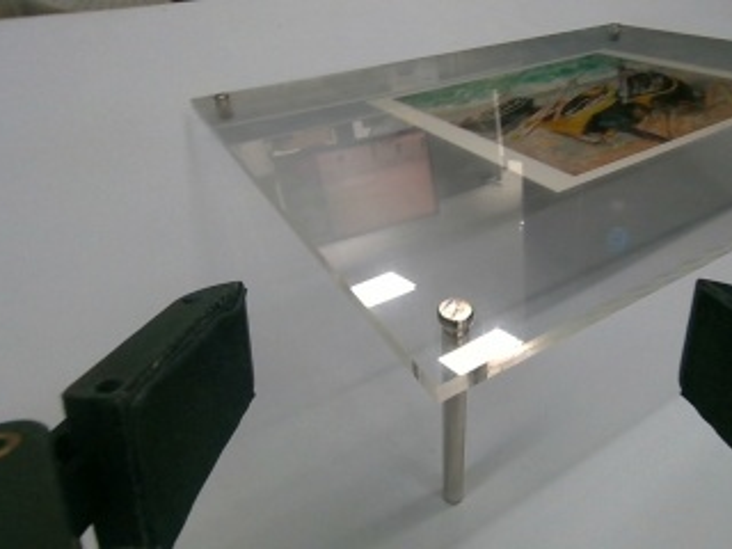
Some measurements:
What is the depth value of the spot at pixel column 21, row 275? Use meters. 0.201 meters
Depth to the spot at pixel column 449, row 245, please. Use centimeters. 14.0 centimeters
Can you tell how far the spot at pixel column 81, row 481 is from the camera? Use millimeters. 63 millimeters
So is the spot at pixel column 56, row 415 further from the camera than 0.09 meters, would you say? yes
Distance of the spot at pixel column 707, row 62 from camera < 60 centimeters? yes
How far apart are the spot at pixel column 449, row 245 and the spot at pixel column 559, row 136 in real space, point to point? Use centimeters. 9.2 centimeters
